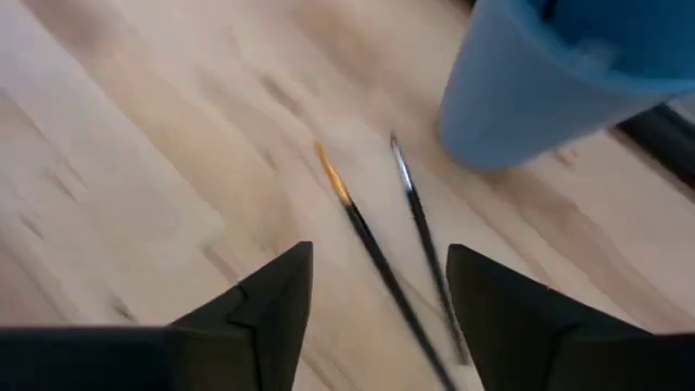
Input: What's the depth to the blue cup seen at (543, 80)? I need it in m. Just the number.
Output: 0.113
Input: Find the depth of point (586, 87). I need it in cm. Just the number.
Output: 10.6
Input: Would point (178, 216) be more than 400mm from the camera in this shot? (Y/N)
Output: N
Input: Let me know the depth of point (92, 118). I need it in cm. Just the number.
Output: 22.1
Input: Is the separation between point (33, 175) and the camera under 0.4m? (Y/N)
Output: Y
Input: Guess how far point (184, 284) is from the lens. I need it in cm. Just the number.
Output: 19.9
